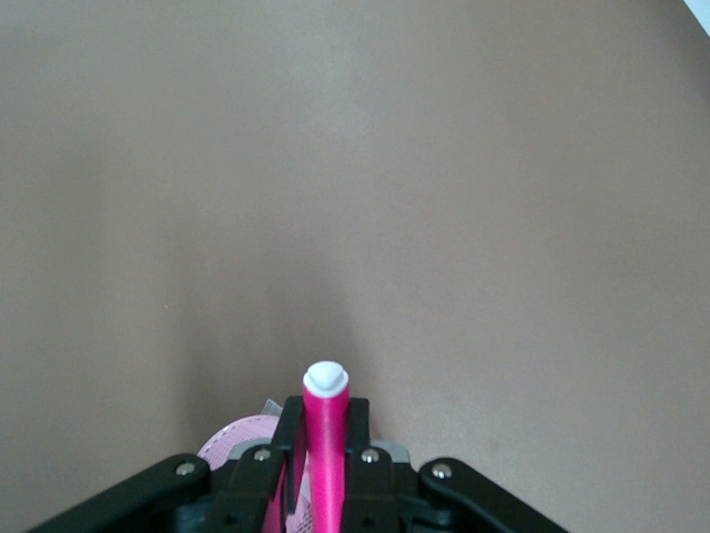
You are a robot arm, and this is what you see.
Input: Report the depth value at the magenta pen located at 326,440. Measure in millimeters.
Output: About 139 millimeters from the camera.
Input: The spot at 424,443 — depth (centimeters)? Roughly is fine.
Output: About 28 centimeters from the camera.
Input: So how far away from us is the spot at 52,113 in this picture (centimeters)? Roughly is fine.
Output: Roughly 38 centimeters from the viewpoint.
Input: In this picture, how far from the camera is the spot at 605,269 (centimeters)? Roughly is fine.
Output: About 31 centimeters.
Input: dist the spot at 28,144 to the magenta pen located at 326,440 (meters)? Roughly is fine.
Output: Around 0.39 meters, point to point.
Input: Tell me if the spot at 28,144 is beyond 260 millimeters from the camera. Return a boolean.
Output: true
